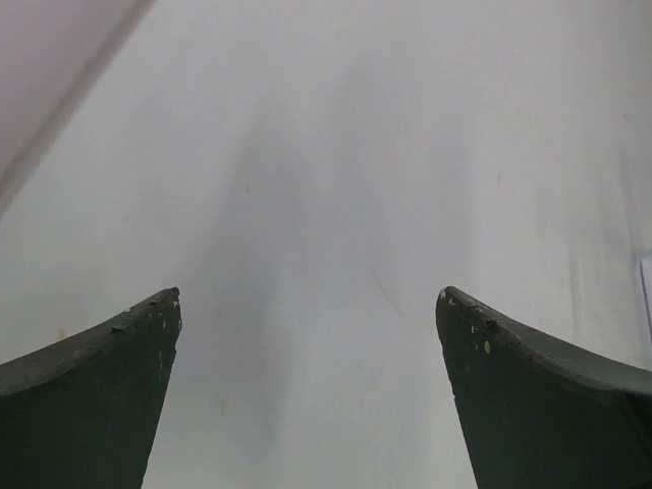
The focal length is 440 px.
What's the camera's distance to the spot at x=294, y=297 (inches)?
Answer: Maybe 9.7 inches.
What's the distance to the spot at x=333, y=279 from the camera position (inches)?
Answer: That's 9.9 inches.
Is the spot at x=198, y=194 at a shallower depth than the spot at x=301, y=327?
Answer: no
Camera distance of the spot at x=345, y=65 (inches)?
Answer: About 13.6 inches from the camera.
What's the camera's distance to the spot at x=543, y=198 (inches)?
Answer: Approximately 11.3 inches.
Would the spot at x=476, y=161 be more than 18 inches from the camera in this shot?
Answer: no
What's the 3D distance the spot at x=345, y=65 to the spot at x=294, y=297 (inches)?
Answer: About 7.9 inches.
